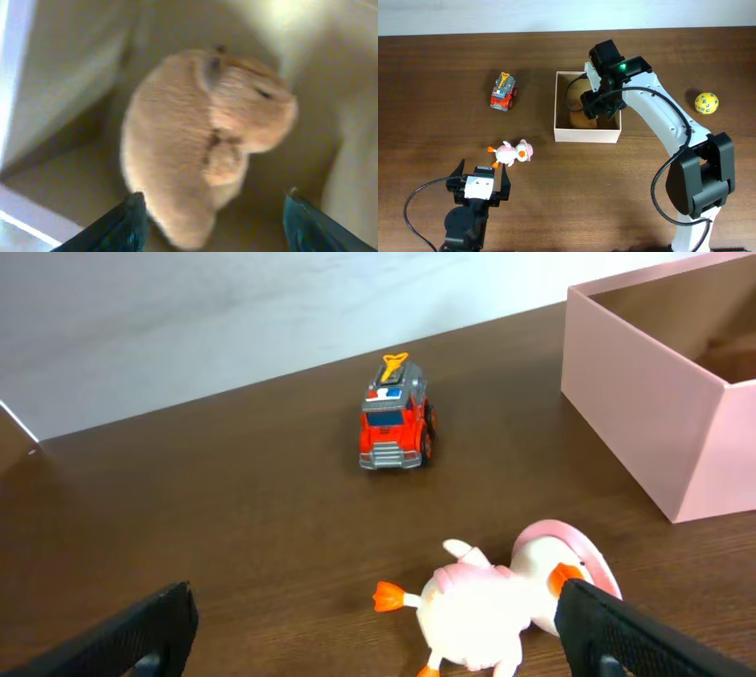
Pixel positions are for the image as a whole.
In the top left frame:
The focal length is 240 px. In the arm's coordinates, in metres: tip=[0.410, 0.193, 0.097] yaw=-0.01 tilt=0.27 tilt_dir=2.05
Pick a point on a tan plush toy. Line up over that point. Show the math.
Tan plush toy: at (198, 147)
Going straight down, the gripper lands at: (226, 173)
Error right in the picture ≈ -0.015 m
Error up in the picture ≈ 0.012 m
Picture right, in the arm's axes = (cos(yaw), sin(yaw)) = (cos(-0.01), sin(-0.01)) = (1.000, -0.010)
Picture up, in the arm's axes = (-sin(yaw), cos(yaw)) = (0.010, 1.000)
Move = error right × picture right + error up × picture up = -0.015 × (1.000, -0.010) + 0.012 × (0.010, 1.000) = (-0.015, 0.012) m
New position = tip + move = (0.410, 0.193) + (-0.015, 0.012) = (0.395, 0.205) m
Length of the move = √((-0.015)² + 0.012²) = 0.019 m
Lined up before moving (within 0.02 m)? 0.019 < 0.02, so yes
